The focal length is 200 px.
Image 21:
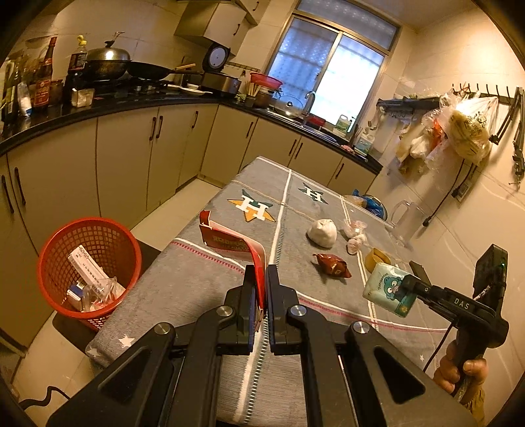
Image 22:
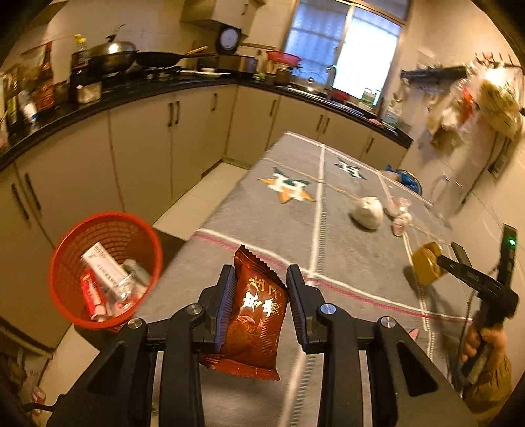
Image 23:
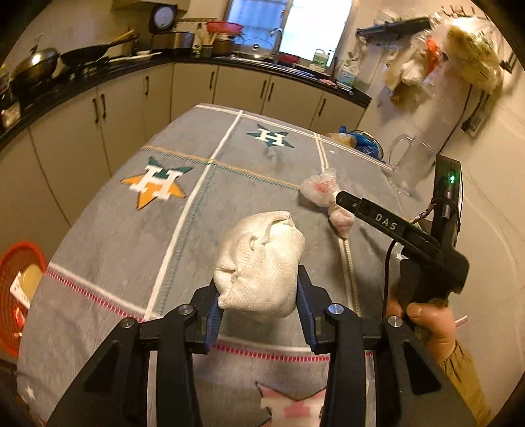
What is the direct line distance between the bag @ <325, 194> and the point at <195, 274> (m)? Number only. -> 0.2
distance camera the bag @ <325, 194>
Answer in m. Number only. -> 0.3
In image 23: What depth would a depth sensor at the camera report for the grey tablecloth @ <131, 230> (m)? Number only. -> 0.2
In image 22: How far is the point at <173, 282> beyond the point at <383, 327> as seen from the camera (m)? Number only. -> 0.1
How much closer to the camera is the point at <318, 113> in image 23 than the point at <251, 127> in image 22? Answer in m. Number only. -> 0.3
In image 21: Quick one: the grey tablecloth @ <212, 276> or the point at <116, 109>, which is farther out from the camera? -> point at <116, 109>
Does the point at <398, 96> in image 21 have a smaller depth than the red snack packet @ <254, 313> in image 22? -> no
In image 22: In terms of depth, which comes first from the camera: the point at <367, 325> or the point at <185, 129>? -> point at <367, 325>
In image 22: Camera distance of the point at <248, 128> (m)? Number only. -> 1.6
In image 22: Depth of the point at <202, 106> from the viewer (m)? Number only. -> 1.1
